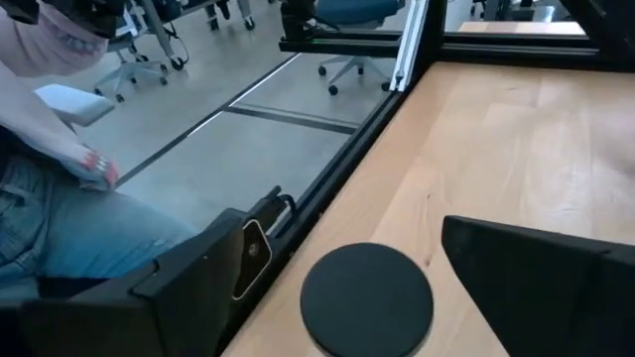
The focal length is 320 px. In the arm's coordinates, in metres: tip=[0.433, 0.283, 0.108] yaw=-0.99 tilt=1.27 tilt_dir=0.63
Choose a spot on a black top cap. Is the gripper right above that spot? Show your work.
Black top cap: at (367, 297)
Spot straight below the gripper: (352, 266)
Error right in the image ≈ 0.004 m
Error up in the image ≈ -0.012 m
Image right, in the arm's axes = (cos(yaw), sin(yaw)) = (cos(-0.99), sin(-0.99)) = (0.549, -0.836)
Image up, in the arm's axes = (-sin(yaw), cos(yaw)) = (0.836, 0.549)
Move = error right × image right + error up × image up = 0.004 × (0.549, -0.836) + (-0.012) × (0.836, 0.549) = (-0.008, -0.010) m
New position = tip + move = (0.433, 0.283) + (-0.008, -0.010) = (0.425, 0.273) m
Length of the move = √((-0.008)² + (-0.010)²) = 0.013 m
Lined up (within 0.02 m)? 0.013 < 0.02, so yes
